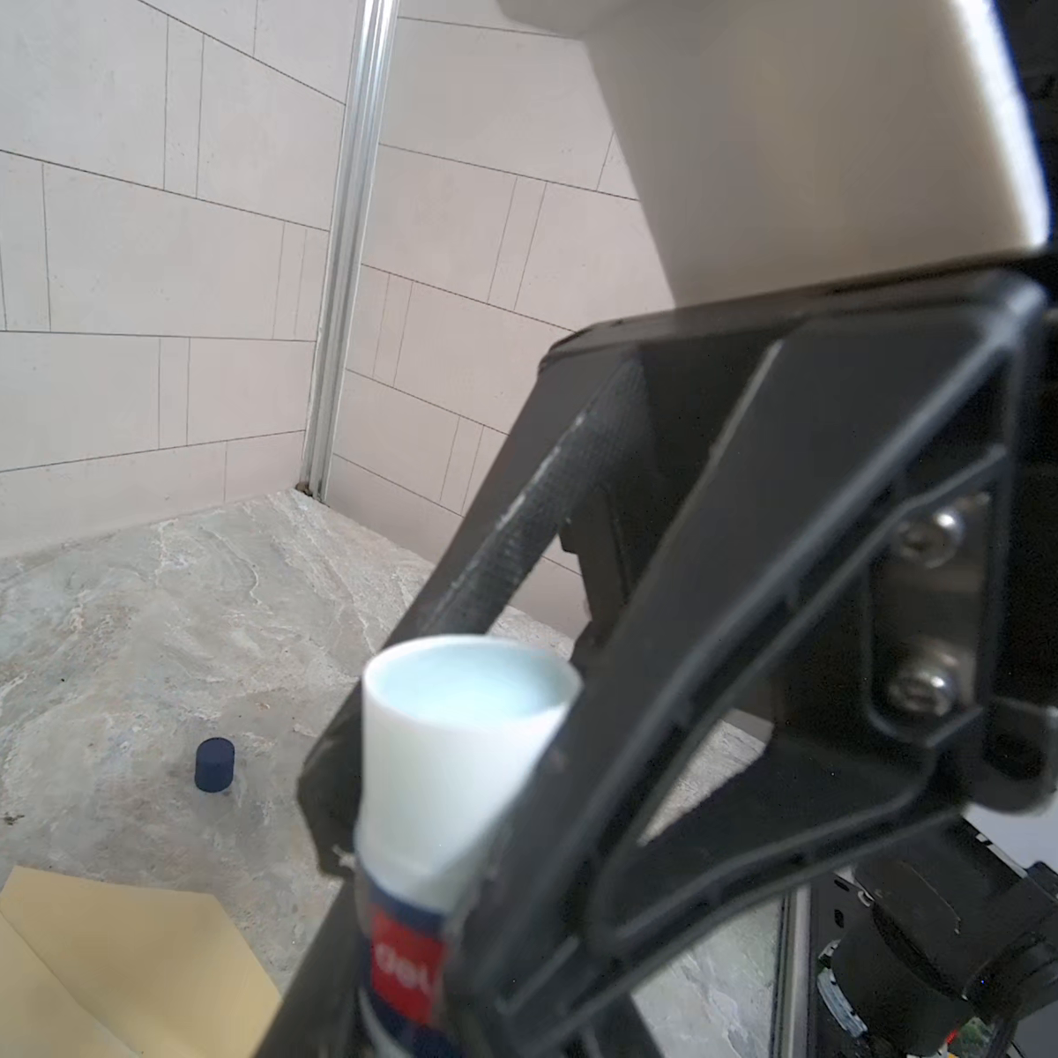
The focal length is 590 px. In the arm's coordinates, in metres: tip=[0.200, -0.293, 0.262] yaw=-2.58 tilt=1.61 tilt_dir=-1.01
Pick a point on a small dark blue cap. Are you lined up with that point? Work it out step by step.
Small dark blue cap: pixel (215, 765)
Going straight down, the gripper lands at: (440, 905)
Offset right in the image ≈ -0.105 m
Offset up in the image ≈ 0.252 m
Image right, in the arm's axes = (cos(yaw), sin(yaw)) = (cos(-2.58), sin(-2.58)) = (-0.846, -0.533)
Image up, in the arm's axes = (-sin(yaw), cos(yaw)) = (0.533, -0.846)
Move = offset right · image right + offset up · image up = -0.105 · (-0.846, -0.533) + 0.252 · (0.533, -0.846) = (0.223, -0.157) m
Goal = tip + move = (0.200, -0.293) + (0.223, -0.157) = (0.423, -0.450) m
Distance to move = √(0.223² + (-0.157)²) = 0.273 m
Lined up (within 0.02 m)? 0.273 ≥ 0.02, so no
